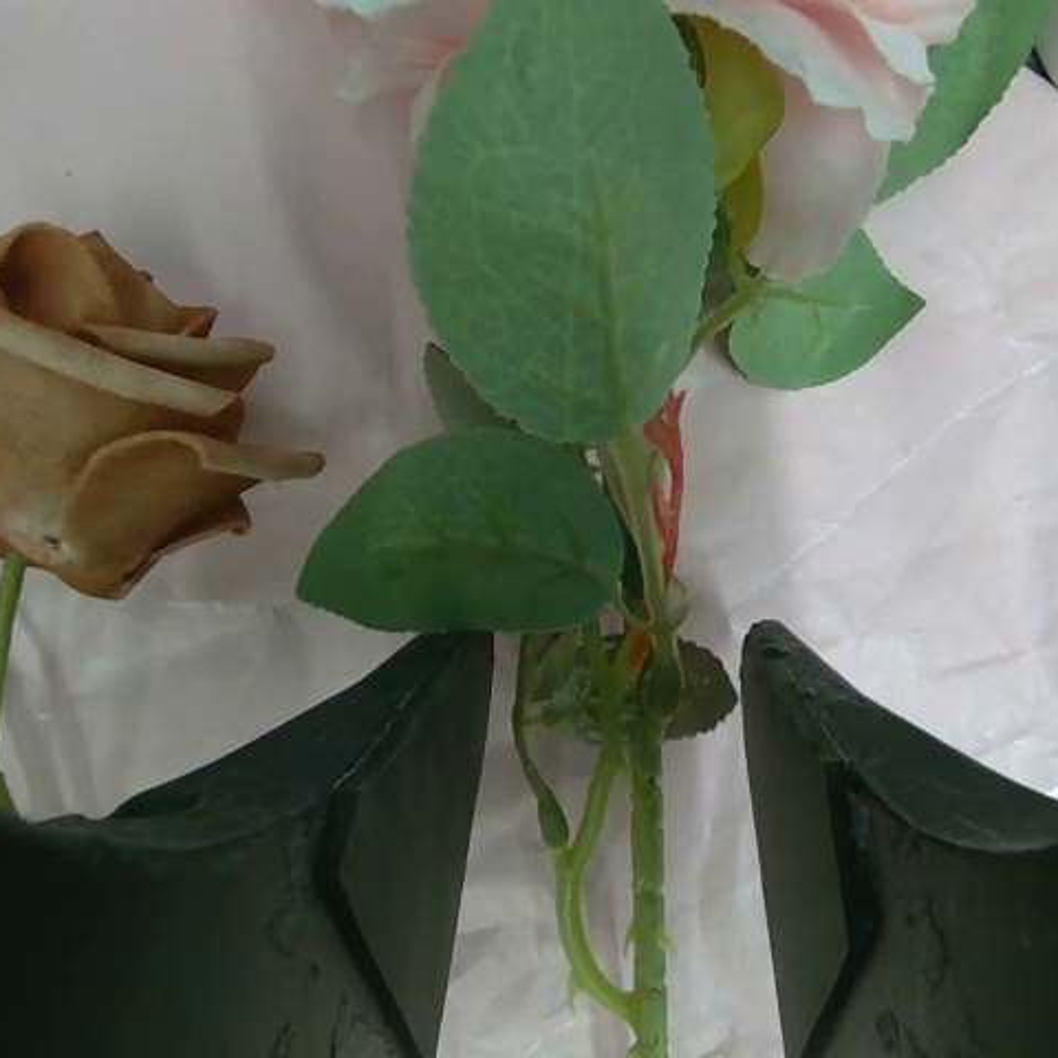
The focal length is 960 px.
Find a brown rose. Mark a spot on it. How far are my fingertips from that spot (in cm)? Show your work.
Where the fingertips would meet: at (612, 640), depth: about 14.9 cm
Brown rose: at (91, 468), depth: about 9.9 cm
Ahead = object depth - fingertip depth = 9.9 - 14.9 = -5.0 cm
Right of the fingertips: about -5.4 cm
Down from the fingertips: about -2.3 cm
Total distance = sqrt(ahead^2 + right^2 + down^2) = sqrt((-5.0)^2 + (-5.4)^2 + (-2.3)^2) = 7.7 cm
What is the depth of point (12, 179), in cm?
13.9
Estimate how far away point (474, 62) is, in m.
0.08
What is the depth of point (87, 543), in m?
0.10
